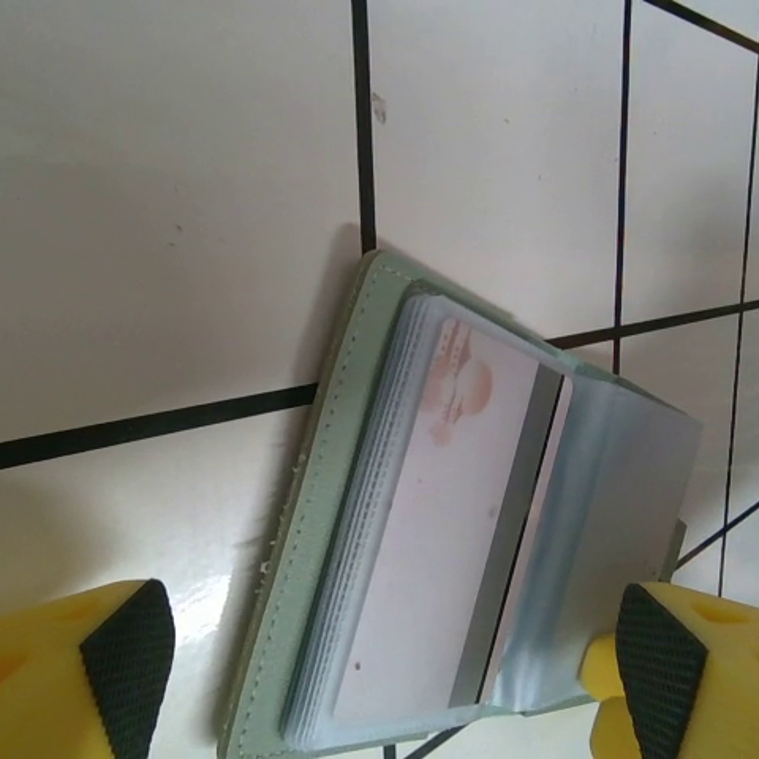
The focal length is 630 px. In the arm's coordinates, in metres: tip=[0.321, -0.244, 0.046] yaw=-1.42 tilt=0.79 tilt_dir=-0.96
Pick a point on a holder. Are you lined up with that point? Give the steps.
Holder: pixel (343, 429)
Going straight down, the gripper lands at: (276, 546)
Error right in the picture ≈ 0.015 m
Error up in the picture ≈ 0.021 m
Picture right, in the arm's axes = (cos(yaw), sin(yaw)) = (cos(-1.42), sin(-1.42)) = (0.150, -0.989)
Picture up, in the arm's axes = (-sin(yaw), cos(yaw)) = (0.989, 0.150)
Move = error right × picture right + error up × picture up = 0.015 × (0.150, -0.989) + 0.021 × (0.989, 0.150) = (0.023, -0.012) m
Goal = tip + move = (0.321, -0.244) + (0.023, -0.012) = (0.344, -0.256) m
Length of the move = √(0.023² + (-0.012)²) = 0.026 m
Lined up (within 0.02 m)? 0.026 ≥ 0.02, so no
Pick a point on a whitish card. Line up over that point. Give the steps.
Whitish card: pixel (437, 524)
Going straight down, the gripper lands at: (276, 546)
Error right in the picture ≈ 0.037 m
Error up in the picture ≈ -0.003 m
Picture right, in the arm's axes = (cos(yaw), sin(yaw)) = (cos(-1.42), sin(-1.42)) = (0.150, -0.989)
Picture up, in the arm's axes = (-sin(yaw), cos(yaw)) = (0.989, 0.150)
Move = error right × picture right + error up × picture up = 0.037 × (0.150, -0.989) + (-0.003) × (0.989, 0.150) = (0.003, -0.037) m
Goal = tip + move = (0.321, -0.244) + (0.003, -0.037) = (0.324, -0.281) m
Length of the move = √(0.003² + (-0.037)²) = 0.037 m
Lined up before moving (within 0.02 m)? 0.037 ≥ 0.02, so no
